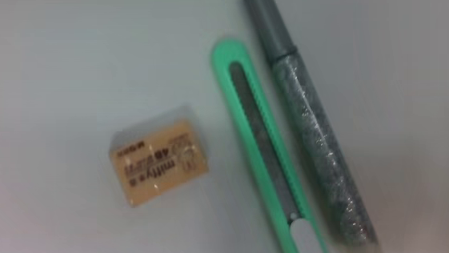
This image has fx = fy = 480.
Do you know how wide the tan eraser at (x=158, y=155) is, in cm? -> 2.2 cm.
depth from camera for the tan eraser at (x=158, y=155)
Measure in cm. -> 17.8 cm.
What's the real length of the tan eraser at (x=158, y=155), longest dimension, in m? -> 0.032 m.
